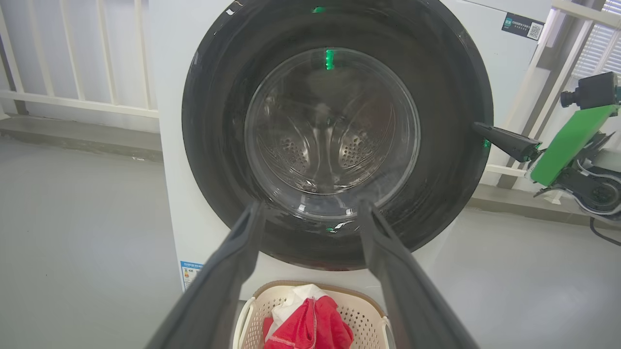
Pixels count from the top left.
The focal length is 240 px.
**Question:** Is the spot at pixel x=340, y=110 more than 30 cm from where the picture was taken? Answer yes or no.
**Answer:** yes

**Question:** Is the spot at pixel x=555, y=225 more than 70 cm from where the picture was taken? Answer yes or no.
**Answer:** yes

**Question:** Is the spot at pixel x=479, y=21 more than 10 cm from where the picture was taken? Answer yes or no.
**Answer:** yes

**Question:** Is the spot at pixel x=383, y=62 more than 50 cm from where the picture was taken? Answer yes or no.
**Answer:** no

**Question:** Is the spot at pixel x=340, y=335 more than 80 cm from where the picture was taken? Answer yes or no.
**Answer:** no

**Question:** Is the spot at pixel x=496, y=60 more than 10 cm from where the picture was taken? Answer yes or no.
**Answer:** yes

